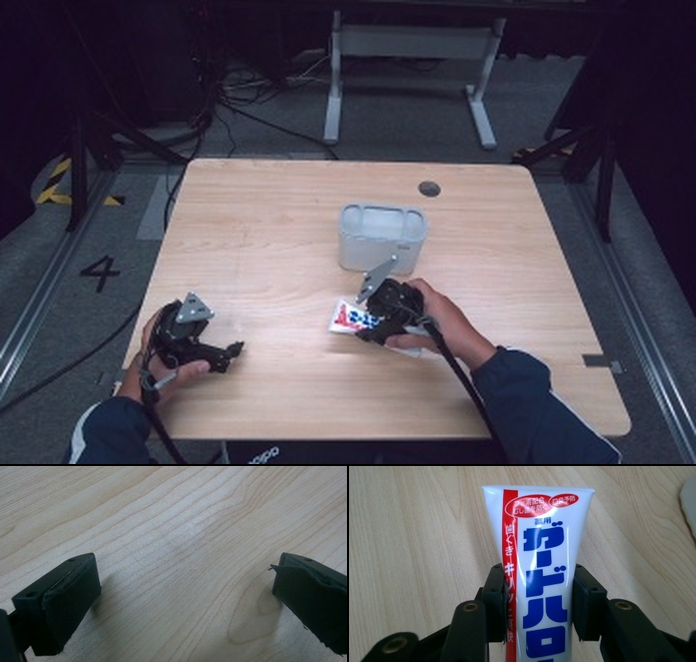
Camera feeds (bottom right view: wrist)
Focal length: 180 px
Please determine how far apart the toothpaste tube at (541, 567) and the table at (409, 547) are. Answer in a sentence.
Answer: From the toothpaste tube at (541, 567) to the table at (409, 547) it is 115mm.
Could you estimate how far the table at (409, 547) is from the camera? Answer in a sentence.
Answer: The camera is separated from the table at (409, 547) by 139mm.
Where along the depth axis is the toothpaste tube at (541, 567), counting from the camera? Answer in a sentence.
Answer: The toothpaste tube at (541, 567) sits 78mm from the camera.
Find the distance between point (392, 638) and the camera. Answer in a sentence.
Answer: The depth at point (392, 638) is 55mm.
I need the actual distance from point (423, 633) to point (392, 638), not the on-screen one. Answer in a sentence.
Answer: The Euclidean distance from point (423, 633) to point (392, 638) measures 82mm.
